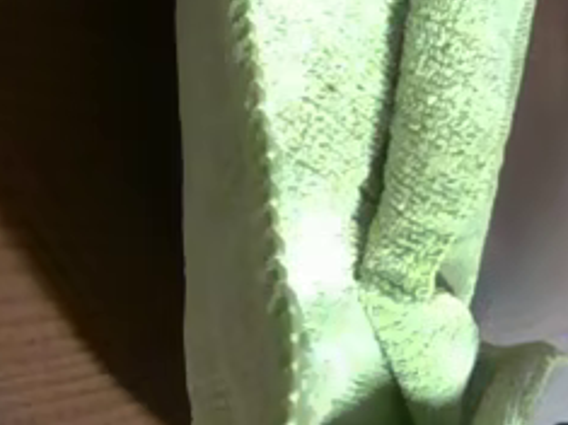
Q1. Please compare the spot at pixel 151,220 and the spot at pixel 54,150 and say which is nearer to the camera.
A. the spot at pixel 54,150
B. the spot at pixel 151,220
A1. A

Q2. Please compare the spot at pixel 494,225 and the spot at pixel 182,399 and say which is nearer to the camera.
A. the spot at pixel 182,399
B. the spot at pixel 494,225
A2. A

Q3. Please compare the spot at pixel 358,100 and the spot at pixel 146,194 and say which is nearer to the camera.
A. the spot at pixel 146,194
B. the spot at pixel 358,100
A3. A

